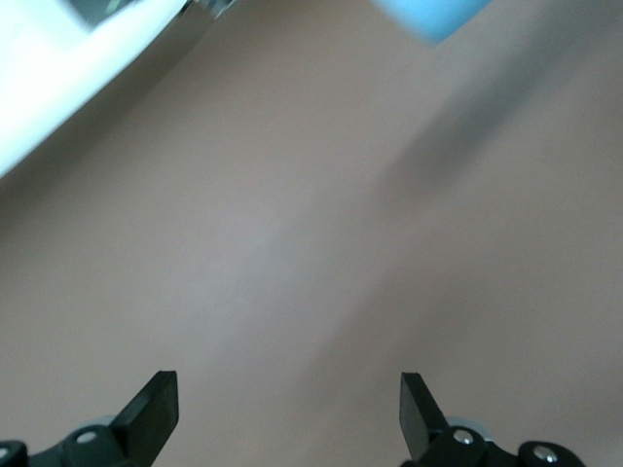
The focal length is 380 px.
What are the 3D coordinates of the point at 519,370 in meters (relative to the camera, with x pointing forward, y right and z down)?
(0.505, 0.276, 0.179)

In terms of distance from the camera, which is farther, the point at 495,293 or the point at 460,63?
the point at 460,63

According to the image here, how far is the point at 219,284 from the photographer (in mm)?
510

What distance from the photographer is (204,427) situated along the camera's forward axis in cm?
48.7

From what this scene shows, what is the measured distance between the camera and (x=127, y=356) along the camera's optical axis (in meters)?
0.495

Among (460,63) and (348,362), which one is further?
(460,63)

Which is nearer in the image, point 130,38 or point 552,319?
point 552,319

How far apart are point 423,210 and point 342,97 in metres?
0.201

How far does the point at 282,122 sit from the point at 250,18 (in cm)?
16.9

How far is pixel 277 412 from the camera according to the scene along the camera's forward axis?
491 mm

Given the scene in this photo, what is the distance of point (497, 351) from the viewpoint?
507mm

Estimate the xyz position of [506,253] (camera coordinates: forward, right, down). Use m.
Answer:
(0.523, 0.268, 0.022)

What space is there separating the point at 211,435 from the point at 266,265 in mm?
231

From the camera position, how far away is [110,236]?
51.4 cm

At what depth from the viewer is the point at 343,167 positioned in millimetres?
533

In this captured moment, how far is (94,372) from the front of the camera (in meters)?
0.492

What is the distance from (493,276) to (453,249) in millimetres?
66

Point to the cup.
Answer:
(432,15)
